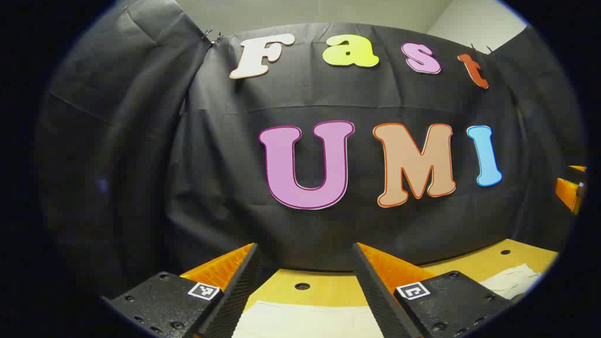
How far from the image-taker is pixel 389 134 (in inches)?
21.64

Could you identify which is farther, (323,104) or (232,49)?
(232,49)

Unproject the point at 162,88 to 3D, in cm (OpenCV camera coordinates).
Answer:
(-59.0, -37.7, 55.3)

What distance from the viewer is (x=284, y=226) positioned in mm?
610

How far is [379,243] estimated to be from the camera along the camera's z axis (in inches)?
21.80

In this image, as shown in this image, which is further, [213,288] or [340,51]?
[340,51]

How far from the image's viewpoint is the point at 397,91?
1.861 feet

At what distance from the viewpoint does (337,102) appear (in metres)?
0.596

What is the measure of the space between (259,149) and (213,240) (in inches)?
17.56

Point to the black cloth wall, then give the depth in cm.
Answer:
[227,183], 63.3 cm

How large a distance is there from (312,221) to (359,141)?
32.9 centimetres

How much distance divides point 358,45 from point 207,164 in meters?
0.843

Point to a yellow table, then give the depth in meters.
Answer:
(332, 288), 0.499 meters

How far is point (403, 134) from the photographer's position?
54.2 centimetres

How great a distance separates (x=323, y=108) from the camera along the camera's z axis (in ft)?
1.961

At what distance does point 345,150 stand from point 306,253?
42.8cm

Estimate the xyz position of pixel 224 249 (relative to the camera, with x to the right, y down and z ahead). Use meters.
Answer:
(-0.299, 0.357, 0.627)

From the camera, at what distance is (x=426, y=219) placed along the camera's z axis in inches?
20.24
